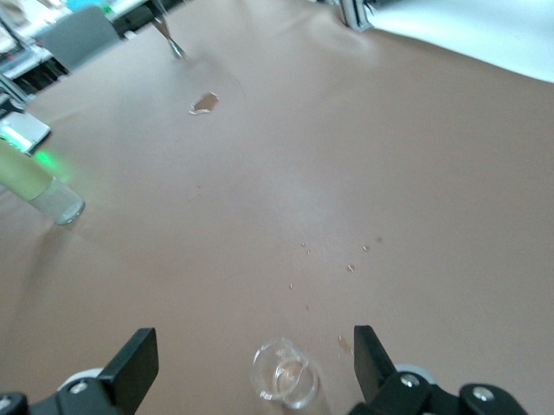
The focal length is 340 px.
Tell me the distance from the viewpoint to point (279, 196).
0.518 m
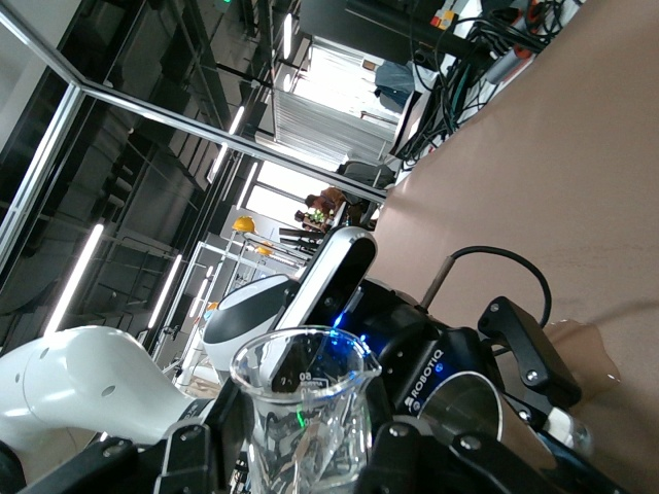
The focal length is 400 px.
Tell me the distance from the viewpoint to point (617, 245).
0.303 m
